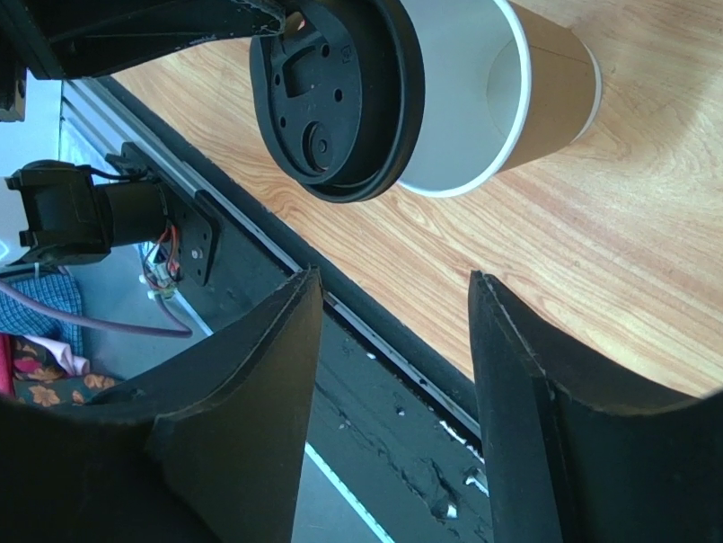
<question>Along the direction of approach, how far does the open white-and-brown paper cup at (550, 77) lie ahead of the tips?</question>
<answer>Approx. 0.100 m</answer>
<question>How much lateral travel brings the tool tip in line with the open white-and-brown paper cup at (550, 77)?</question>
<answer>0.060 m to the right</answer>
